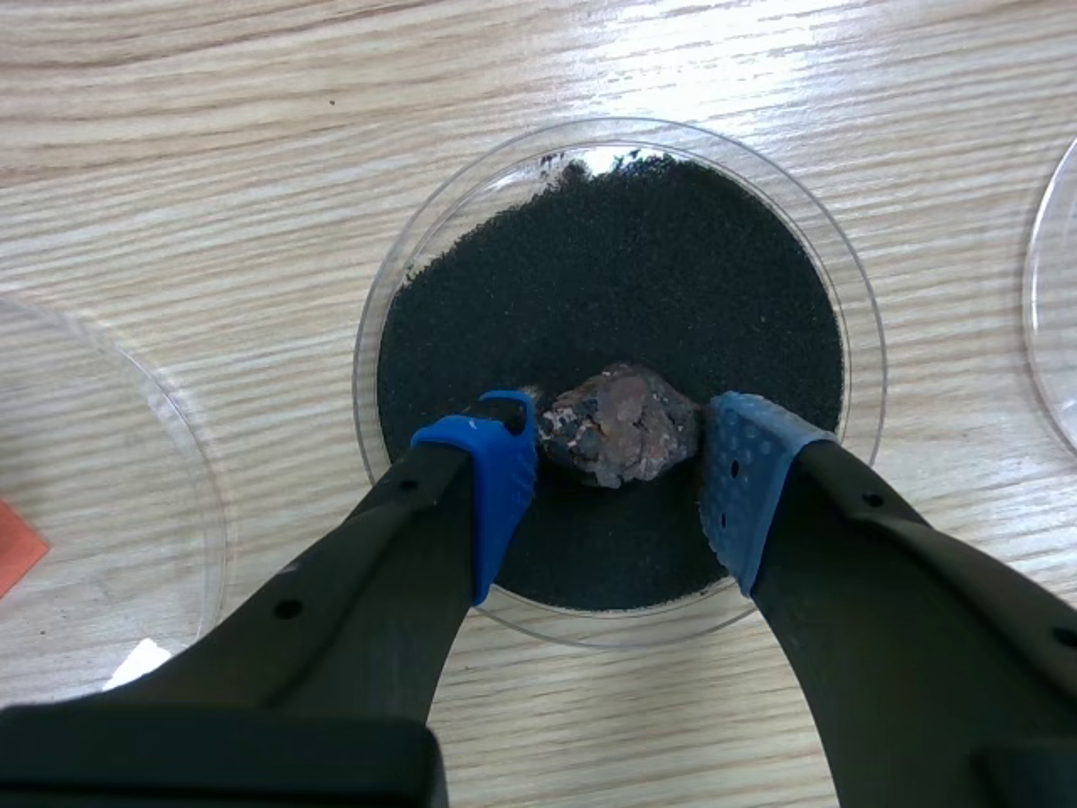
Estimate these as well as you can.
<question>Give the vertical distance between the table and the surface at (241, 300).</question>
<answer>About 0.0 in</answer>
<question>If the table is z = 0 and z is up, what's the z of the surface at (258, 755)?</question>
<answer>About 3.3 in</answer>
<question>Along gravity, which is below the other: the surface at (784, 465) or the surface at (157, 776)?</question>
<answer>The surface at (784, 465)</answer>
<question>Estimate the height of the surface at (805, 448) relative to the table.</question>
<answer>About 0.9 in</answer>
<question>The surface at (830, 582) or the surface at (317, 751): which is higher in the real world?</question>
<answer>The surface at (317, 751)</answer>
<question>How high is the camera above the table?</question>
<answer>About 5.2 in</answer>
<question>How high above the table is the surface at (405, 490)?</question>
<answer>About 1.1 in</answer>
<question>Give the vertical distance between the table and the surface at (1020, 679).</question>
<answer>About 2.7 in</answer>
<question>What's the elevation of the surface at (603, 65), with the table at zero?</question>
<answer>About 0.0 in</answer>
